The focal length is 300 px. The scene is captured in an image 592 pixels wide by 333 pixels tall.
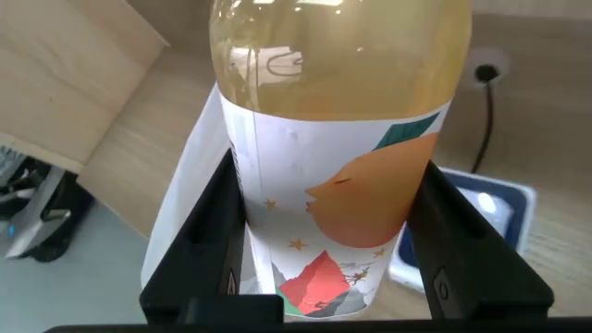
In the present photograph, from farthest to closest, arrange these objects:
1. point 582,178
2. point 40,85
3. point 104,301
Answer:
1. point 104,301
2. point 40,85
3. point 582,178

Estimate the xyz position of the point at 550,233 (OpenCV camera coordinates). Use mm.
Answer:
(223, 59, 259)

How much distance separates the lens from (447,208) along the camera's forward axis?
0.087 m

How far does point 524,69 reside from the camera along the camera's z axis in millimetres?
329

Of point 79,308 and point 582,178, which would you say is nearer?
point 582,178

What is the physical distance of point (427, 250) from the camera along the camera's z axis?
3.59 inches

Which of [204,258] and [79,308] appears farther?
[79,308]

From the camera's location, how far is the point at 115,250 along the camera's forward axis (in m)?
1.375

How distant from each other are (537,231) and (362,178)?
0.904ft

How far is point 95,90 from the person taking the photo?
1.808 feet

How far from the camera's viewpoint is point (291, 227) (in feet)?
0.304

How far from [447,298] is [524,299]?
18mm

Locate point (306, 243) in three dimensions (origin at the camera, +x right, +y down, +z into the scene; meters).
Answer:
(0.004, 0.025, 0.097)

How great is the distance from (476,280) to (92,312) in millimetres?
1600

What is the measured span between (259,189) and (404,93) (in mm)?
46

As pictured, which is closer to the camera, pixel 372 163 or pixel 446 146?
pixel 372 163

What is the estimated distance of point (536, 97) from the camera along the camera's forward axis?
31.2 centimetres

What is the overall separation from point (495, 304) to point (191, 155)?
313 millimetres

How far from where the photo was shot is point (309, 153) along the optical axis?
0.241 feet

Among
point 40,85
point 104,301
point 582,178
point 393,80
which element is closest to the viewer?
point 393,80

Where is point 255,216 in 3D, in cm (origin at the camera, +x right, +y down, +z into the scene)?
(-1.2, 1.6, 9.7)

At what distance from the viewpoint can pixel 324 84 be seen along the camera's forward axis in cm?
6.6

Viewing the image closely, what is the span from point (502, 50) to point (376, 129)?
379 mm
